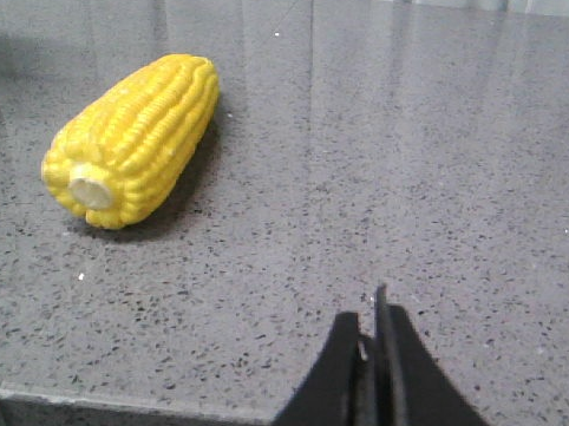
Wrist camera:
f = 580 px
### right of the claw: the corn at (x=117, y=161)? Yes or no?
No

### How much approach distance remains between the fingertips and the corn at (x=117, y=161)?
Approximately 12.7 cm

